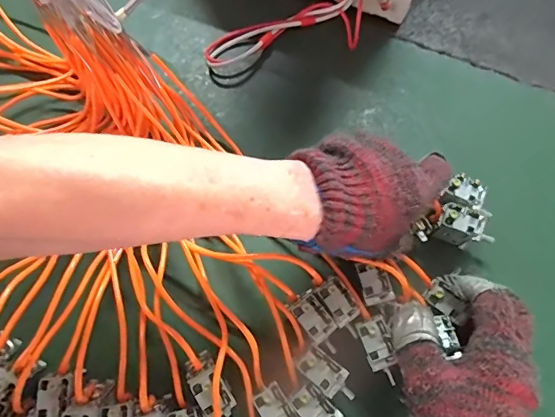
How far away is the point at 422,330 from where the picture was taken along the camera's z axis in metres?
0.323

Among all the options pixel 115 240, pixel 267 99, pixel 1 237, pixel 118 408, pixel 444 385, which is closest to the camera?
pixel 1 237

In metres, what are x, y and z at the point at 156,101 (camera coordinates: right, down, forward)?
(-0.123, -0.109, 0.452)

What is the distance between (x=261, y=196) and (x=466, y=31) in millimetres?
405

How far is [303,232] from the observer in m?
0.316

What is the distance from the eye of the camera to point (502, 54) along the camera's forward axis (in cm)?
53.6

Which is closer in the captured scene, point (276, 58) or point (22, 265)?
point (22, 265)

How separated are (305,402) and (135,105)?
0.307 meters

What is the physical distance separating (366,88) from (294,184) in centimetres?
24.9

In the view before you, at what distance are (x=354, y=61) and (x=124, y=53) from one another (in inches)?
10.45

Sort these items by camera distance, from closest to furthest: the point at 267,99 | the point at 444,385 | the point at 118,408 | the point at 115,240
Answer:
the point at 115,240 < the point at 444,385 < the point at 118,408 < the point at 267,99

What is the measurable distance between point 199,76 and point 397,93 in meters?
0.228

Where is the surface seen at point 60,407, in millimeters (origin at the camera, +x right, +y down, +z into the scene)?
(-162, 149, 332)

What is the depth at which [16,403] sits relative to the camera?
0.334m

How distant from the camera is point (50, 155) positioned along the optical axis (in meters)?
0.243

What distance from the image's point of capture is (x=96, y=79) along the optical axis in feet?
1.388

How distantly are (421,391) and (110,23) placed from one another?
36.8 centimetres

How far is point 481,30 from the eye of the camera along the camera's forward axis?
54.8cm

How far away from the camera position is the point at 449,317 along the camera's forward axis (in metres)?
0.366

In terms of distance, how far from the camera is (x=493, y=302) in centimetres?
32.4

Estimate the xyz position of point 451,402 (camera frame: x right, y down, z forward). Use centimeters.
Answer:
(11.7, 13.0, 29.7)

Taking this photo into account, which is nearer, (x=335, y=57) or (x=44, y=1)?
(x=44, y=1)

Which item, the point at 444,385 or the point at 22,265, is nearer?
the point at 444,385
